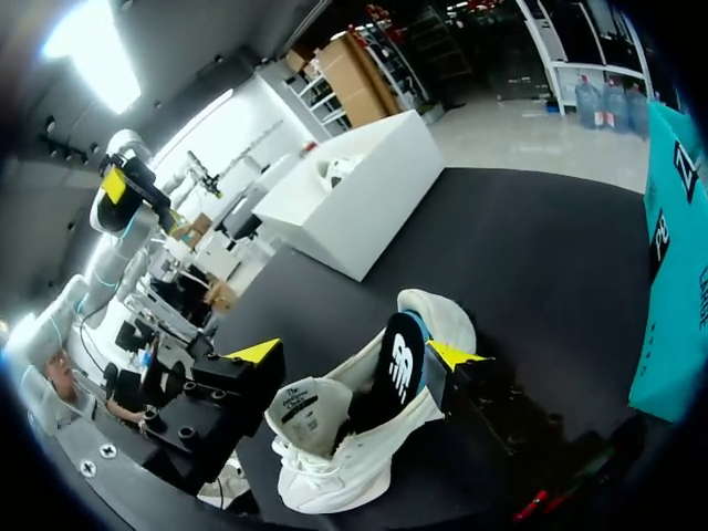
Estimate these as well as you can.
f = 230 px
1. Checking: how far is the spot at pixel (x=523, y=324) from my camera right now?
Its depth is about 18.9 centimeters.
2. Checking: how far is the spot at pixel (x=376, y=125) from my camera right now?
Its depth is about 44.5 centimeters.
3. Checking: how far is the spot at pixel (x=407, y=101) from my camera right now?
Its depth is about 261.8 centimeters.
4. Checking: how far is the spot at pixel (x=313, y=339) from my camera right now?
Its depth is about 35.8 centimeters.
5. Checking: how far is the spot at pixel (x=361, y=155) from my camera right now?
Its depth is about 55.0 centimeters.
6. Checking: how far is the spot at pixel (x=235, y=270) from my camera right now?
Its depth is about 341.5 centimeters.
